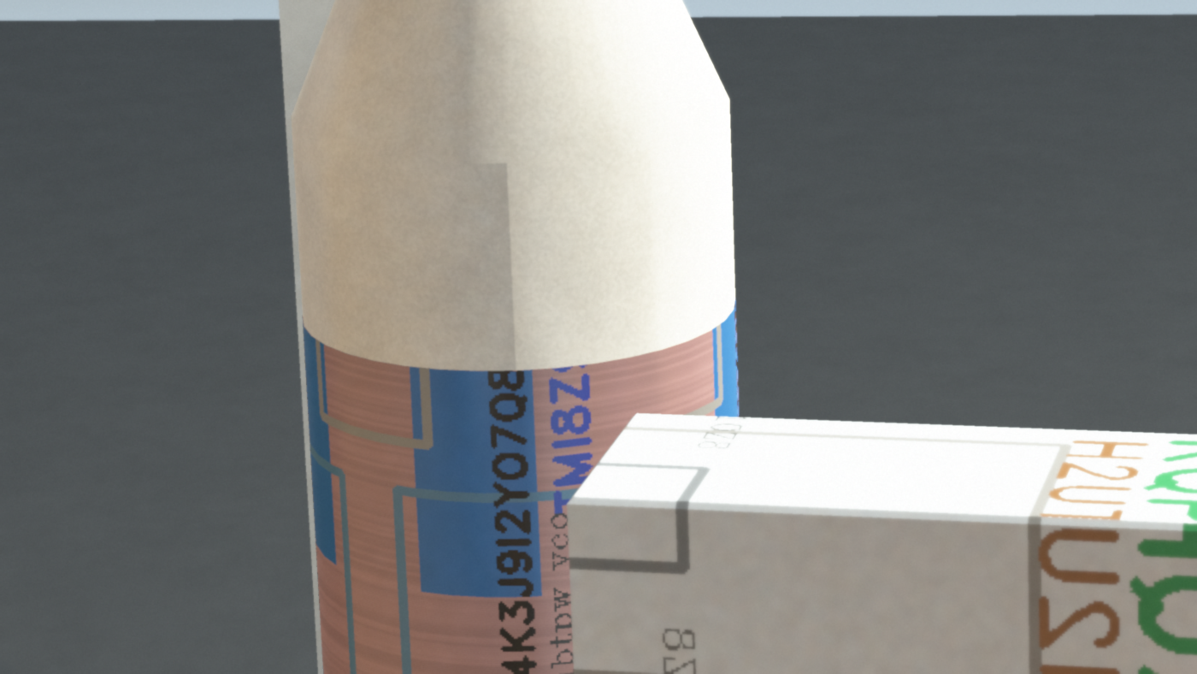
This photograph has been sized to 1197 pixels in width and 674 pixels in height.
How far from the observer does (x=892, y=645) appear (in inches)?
22.27

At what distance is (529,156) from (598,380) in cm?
4.1

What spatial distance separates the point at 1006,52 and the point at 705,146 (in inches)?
165.59

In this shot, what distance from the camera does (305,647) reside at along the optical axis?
10.457 feet

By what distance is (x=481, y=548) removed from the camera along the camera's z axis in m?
0.747

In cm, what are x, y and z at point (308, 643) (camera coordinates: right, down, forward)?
(-21.1, 22.2, 319.4)

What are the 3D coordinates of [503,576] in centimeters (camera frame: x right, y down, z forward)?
(-1.6, 4.1, 74.8)

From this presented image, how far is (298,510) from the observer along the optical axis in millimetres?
3484

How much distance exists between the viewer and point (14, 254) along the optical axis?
4.254m

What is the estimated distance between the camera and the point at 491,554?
2.451 ft

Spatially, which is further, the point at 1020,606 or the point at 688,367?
the point at 688,367

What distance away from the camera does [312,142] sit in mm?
746

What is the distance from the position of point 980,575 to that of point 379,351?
20.5 centimetres

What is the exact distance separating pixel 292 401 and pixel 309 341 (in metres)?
3.006

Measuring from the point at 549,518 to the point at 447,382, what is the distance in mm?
29

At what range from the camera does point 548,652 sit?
0.752 m

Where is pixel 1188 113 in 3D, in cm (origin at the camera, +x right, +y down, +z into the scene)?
(61.9, -23.5, 462.0)

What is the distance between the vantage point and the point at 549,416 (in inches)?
29.14

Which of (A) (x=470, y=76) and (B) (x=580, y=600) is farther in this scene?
(A) (x=470, y=76)

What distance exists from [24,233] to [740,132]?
777mm
